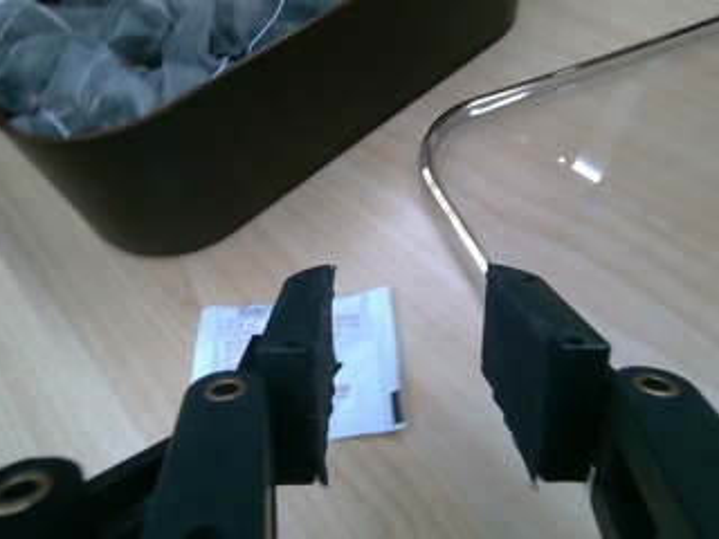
Along the viewing direction, how far away is the spot at (628, 268) in centimetres? Just the number. 17.4
The tea bags @ (95, 57) is how far from the camera in centimetres? Just the number. 17.8
Find which of the spot at (630, 30) and the spot at (446, 192) lies farther from the camera. spot at (630, 30)
Find the distance between the spot at (290, 355) and the camera. Use centimetres. Just the number. 7.2
Guess how far the spot at (398, 106) is from the lens. Use centimetres. Just the number. 22.4
Compute the depth of the spot at (614, 302) in camera coordinates. Use centimetres. Just the number. 16.7
